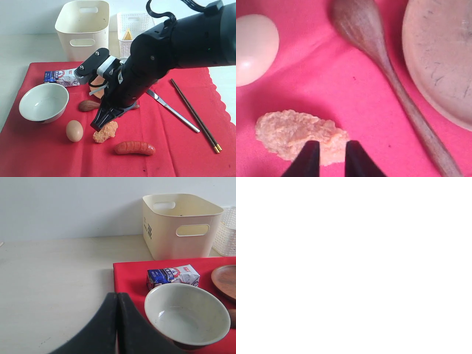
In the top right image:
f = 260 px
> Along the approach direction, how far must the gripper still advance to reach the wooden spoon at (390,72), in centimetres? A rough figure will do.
Approximately 10 centimetres.
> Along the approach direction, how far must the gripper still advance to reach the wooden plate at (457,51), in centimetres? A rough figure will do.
Approximately 10 centimetres.
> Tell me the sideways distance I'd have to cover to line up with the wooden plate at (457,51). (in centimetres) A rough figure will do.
Probably 10 centimetres to the right.
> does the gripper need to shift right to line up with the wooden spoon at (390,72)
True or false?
True
